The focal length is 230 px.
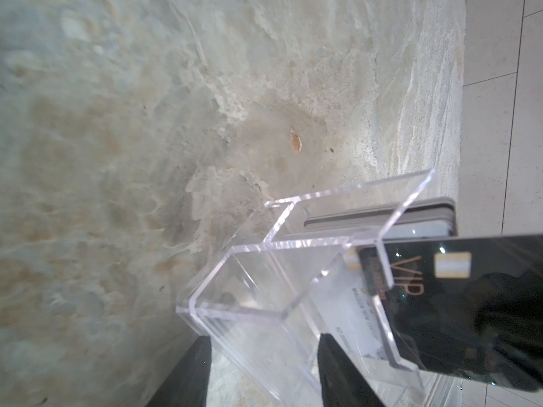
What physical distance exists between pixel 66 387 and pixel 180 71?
0.11 m

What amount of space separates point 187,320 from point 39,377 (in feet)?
0.15

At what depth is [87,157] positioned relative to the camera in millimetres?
69

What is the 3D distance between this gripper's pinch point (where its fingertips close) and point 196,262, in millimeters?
42

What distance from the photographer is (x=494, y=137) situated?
1.426ft

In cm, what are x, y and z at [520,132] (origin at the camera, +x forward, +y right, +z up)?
(41.6, 43.1, 11.5)

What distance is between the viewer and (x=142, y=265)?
80 mm

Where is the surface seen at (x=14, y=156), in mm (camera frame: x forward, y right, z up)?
(59, -69, 12)

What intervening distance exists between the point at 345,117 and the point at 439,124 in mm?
231

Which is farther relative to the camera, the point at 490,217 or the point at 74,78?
the point at 490,217

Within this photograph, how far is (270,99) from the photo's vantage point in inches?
4.63

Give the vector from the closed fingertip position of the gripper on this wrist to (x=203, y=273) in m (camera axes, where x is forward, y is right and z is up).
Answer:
(0.003, -0.026, 0.026)

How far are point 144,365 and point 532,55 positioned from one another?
64.0 cm

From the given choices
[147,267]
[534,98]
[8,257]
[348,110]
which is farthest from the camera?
[534,98]

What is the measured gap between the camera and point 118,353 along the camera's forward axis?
7.6cm

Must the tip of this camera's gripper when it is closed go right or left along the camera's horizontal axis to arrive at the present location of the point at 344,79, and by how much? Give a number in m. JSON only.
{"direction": "right", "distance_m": 0.053}

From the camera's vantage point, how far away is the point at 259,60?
11.1cm

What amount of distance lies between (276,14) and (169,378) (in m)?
0.15

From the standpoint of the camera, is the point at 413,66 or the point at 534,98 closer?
the point at 413,66

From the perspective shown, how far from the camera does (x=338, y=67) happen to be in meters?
0.15

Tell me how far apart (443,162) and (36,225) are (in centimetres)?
43.5

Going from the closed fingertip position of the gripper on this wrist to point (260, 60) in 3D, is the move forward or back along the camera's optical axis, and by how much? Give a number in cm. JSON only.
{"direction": "forward", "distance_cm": 1.9}

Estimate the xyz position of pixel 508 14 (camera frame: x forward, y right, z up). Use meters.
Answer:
(0.411, 0.397, 0.296)

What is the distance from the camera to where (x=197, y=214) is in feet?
0.31

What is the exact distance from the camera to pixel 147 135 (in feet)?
0.26

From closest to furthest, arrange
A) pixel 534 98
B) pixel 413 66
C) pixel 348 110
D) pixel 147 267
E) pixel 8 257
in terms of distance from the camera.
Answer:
pixel 8 257
pixel 147 267
pixel 348 110
pixel 413 66
pixel 534 98

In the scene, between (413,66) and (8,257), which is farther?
(413,66)
